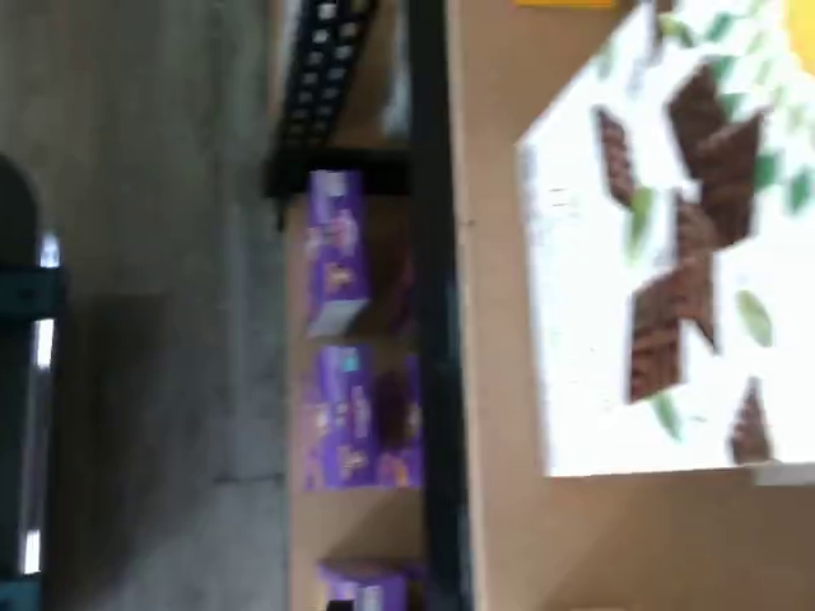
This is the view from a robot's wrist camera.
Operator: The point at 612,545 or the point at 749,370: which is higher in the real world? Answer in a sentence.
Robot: The point at 749,370 is higher.
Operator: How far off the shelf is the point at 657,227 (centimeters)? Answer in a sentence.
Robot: It's 9.5 cm up.
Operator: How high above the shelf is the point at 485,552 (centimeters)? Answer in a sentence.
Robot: Its height is 0.0 cm.
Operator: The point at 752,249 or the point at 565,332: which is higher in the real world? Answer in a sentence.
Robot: The point at 752,249 is higher.
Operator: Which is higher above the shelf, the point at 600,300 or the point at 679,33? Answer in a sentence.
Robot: It's the point at 679,33.
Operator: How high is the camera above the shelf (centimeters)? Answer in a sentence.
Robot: The camera is at 28.2 cm.
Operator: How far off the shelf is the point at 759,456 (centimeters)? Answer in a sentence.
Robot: It's 12.2 cm up.
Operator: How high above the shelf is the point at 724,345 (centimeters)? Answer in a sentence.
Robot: Its height is 11.7 cm.
